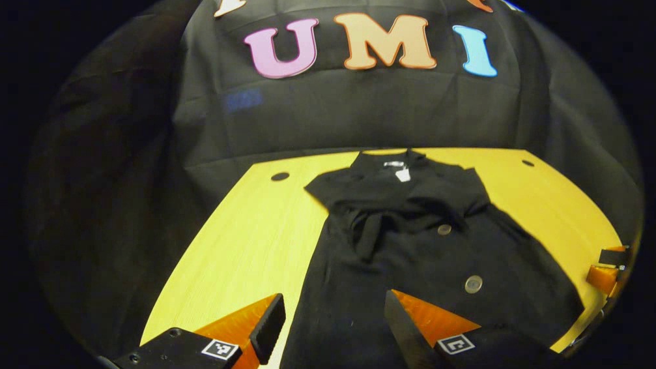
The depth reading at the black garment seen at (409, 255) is 22.6 centimetres.
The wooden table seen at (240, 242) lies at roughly 31.7 centimetres from the camera.
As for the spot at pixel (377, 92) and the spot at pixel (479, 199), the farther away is the spot at pixel (377, 92).
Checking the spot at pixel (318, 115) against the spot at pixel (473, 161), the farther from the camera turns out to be the spot at pixel (318, 115).
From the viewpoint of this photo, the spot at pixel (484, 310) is 12.7 centimetres away.
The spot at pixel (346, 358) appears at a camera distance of 12.4 centimetres.
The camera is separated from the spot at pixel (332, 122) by 72.6 centimetres.
